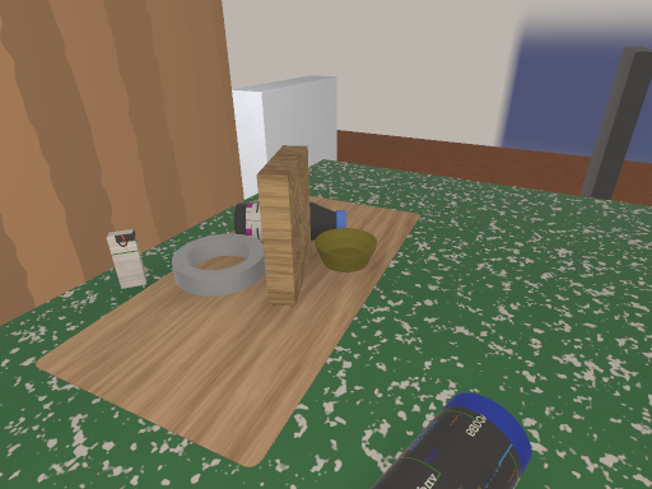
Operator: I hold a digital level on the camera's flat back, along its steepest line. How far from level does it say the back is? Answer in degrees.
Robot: 62
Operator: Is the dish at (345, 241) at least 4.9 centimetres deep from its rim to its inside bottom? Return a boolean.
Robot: False
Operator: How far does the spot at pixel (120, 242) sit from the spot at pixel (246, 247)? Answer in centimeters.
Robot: 14.2
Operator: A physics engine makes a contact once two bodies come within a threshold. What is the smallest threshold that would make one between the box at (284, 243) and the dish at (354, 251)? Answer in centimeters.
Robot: 0.6
